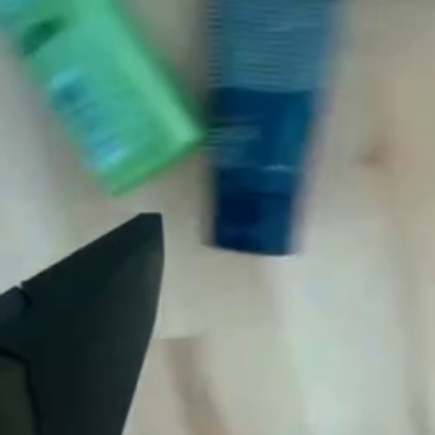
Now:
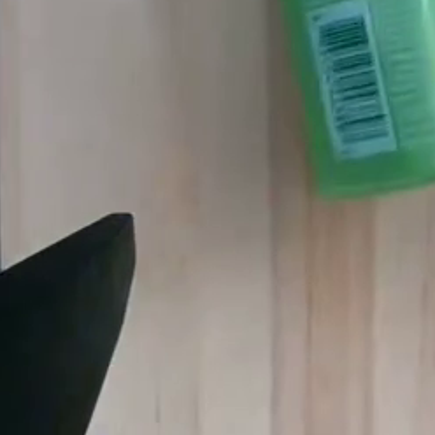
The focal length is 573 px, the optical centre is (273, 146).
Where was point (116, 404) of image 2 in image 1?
out of view
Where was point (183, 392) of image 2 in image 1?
hidden
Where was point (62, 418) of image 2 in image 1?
on the gripper
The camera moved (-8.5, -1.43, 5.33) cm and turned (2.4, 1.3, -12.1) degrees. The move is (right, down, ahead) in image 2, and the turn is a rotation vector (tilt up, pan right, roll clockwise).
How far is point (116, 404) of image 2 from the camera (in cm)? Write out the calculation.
In image 1: out of view, so can't triangulate
Estimated depth ≈ 14.7 cm
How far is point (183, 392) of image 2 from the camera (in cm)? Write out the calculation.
In image 1: hidden, so can't triangulate
Estimated depth ≈ 14.6 cm
